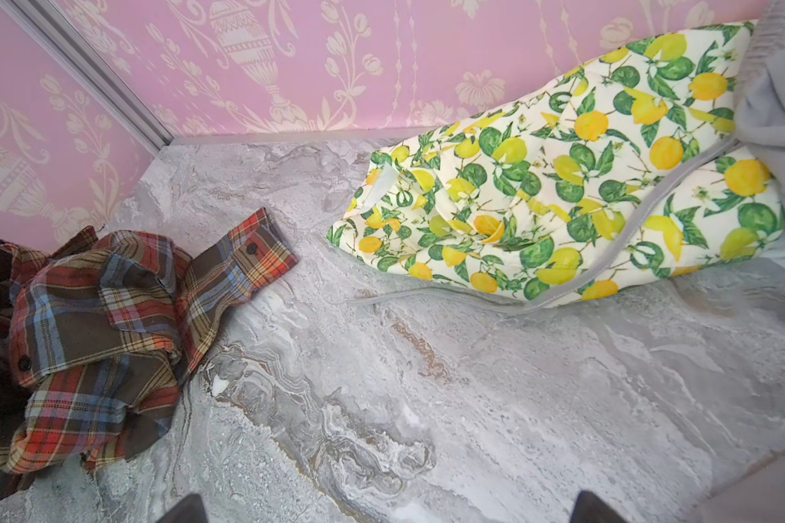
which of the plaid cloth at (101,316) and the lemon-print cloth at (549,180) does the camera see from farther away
The plaid cloth, I'd say.
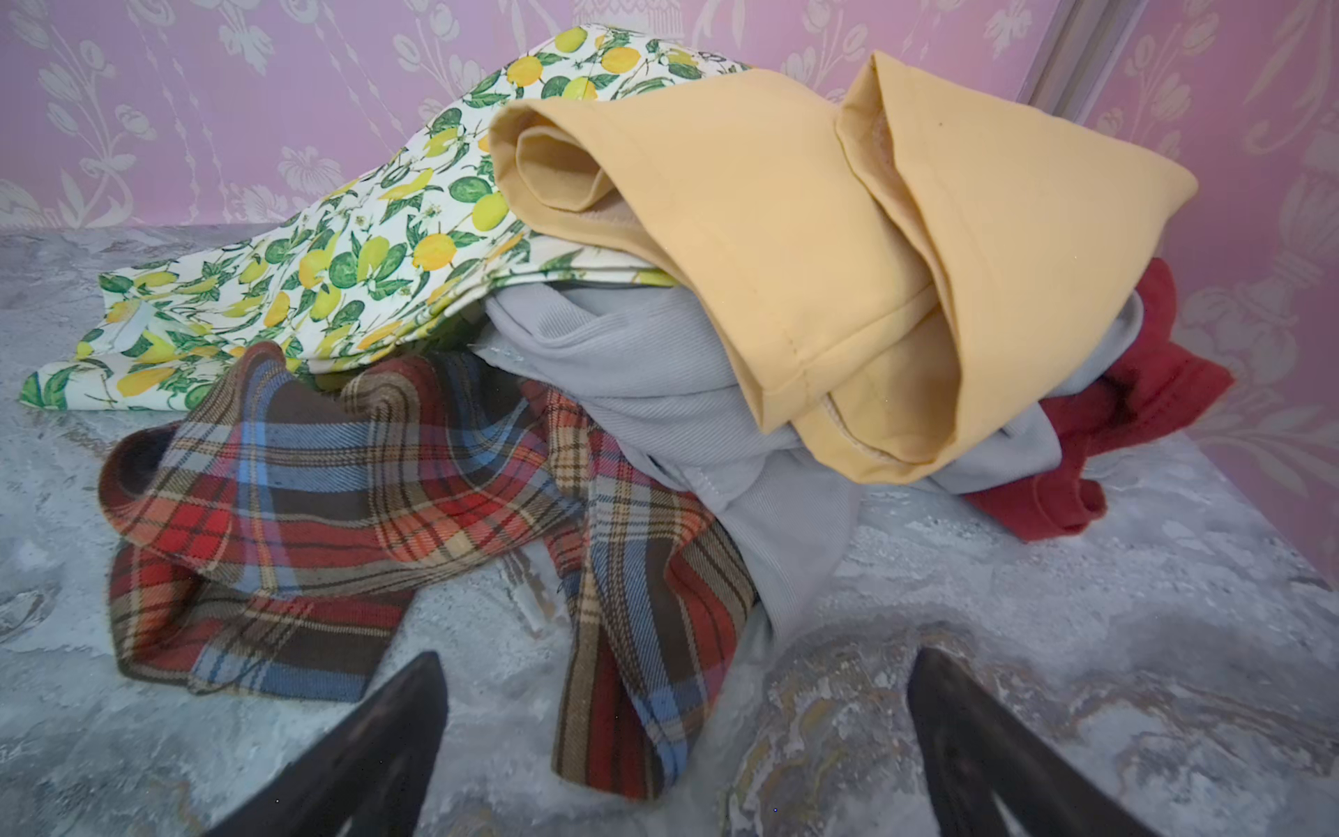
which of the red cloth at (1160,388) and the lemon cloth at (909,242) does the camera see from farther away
The red cloth, I'd say.
